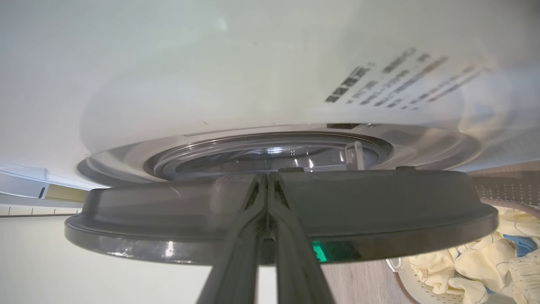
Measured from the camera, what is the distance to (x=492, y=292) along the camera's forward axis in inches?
13.45

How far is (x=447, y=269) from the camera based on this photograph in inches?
16.04

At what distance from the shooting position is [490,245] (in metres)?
0.356

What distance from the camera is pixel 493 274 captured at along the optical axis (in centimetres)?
34.6
